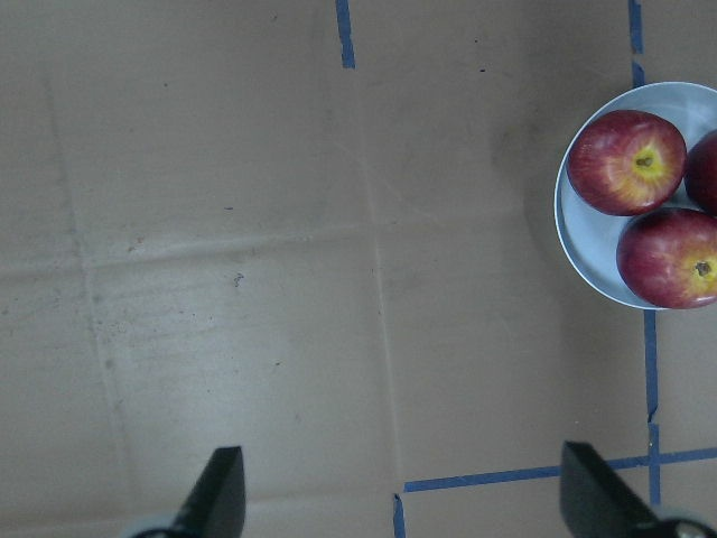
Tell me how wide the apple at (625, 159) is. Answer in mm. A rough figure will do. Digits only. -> 79
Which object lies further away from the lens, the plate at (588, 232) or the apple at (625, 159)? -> plate
